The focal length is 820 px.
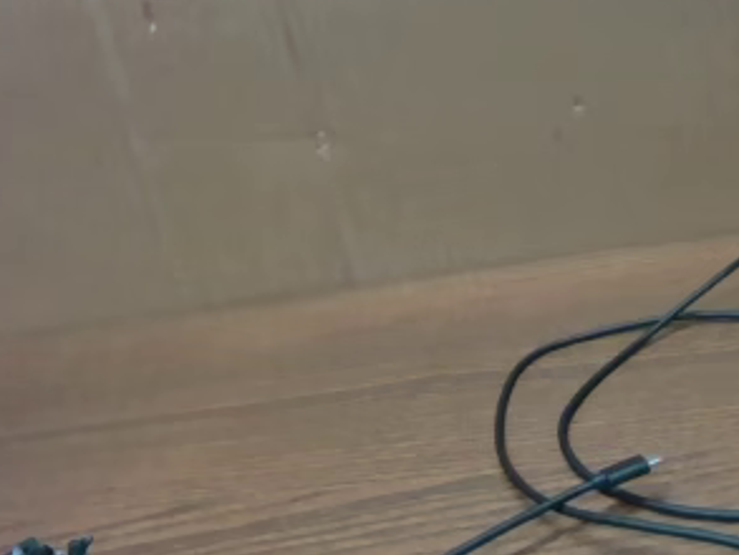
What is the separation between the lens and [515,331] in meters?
0.525

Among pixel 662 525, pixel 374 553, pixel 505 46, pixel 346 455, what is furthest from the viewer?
pixel 505 46

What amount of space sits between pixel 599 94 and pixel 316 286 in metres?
0.267

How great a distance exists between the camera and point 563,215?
0.603 meters

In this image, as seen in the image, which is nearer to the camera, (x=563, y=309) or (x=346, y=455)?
(x=346, y=455)

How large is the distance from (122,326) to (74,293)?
5.4 centimetres

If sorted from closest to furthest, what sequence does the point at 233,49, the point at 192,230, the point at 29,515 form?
the point at 29,515 < the point at 233,49 < the point at 192,230

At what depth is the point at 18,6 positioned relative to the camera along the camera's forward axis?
0.628 meters

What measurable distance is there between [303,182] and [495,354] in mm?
220

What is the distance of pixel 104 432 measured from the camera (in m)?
0.542

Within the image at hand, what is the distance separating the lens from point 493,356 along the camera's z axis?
19.85 inches

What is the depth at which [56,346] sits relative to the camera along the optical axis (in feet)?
2.293

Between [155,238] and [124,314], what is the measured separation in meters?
0.079

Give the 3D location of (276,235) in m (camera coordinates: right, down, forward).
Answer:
(-0.070, -0.033, 0.661)

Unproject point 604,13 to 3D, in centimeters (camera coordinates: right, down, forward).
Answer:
(15.9, -17.9, 53.9)

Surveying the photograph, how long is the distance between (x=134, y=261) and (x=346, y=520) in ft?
1.220

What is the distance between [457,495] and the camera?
15.41 inches

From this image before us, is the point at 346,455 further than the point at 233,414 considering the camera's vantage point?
No

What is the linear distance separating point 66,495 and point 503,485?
254mm

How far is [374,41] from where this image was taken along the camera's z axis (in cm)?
58.2

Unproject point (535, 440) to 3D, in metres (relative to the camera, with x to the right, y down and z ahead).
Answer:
(0.087, 0.084, 0.414)

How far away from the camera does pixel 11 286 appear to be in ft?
2.400

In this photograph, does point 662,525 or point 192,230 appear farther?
point 192,230
